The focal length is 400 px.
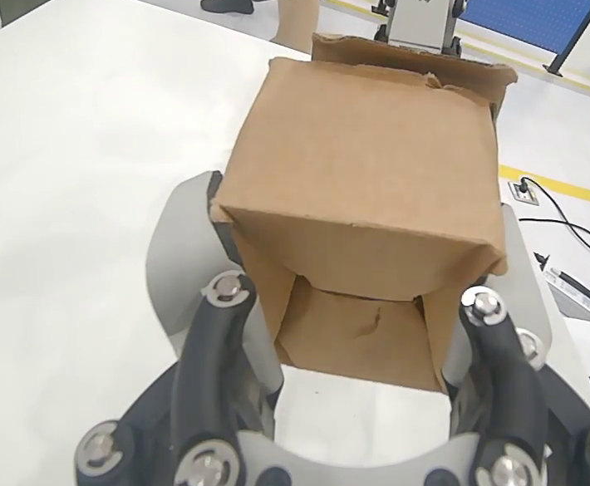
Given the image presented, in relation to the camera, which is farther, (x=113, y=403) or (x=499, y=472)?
(x=113, y=403)

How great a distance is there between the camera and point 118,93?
408mm

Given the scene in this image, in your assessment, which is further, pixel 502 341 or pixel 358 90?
pixel 358 90

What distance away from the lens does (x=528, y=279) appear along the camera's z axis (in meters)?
0.096

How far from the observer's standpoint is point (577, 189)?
1.721m

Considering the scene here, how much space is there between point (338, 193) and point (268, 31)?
2224 mm

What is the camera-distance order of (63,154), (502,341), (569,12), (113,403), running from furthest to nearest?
1. (569,12)
2. (63,154)
3. (113,403)
4. (502,341)

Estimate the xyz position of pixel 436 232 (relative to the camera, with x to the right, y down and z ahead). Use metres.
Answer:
(0.035, -0.003, 0.096)

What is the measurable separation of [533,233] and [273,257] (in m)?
1.637

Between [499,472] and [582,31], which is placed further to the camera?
[582,31]

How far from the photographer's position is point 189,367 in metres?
0.080

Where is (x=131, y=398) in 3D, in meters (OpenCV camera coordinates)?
(-0.087, 0.083, 0.234)

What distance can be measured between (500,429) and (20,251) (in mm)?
298

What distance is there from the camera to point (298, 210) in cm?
10.3

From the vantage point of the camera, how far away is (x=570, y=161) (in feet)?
6.182

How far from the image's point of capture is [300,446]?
23.4cm

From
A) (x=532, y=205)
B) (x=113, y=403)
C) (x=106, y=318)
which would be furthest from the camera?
(x=532, y=205)

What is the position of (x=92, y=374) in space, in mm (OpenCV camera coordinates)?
(-109, 71, 239)

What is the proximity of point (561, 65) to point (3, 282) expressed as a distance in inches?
147.48

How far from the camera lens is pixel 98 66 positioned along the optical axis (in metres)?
0.430

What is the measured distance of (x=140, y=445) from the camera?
7.9 cm

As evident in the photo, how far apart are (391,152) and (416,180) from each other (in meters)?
0.012

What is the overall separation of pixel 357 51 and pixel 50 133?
309mm
